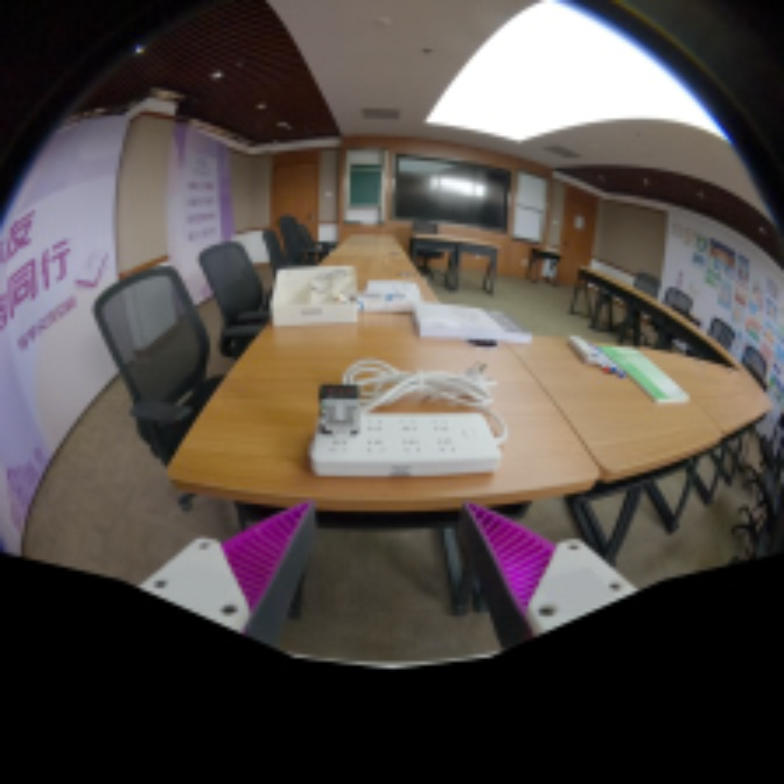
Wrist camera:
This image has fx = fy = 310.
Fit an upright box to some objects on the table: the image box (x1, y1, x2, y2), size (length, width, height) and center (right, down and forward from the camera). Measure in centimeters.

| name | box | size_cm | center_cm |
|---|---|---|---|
| white power strip | [312, 413, 500, 476] | [21.3, 7.8, 2.8] | [1.7, 6.7, 36.5] |

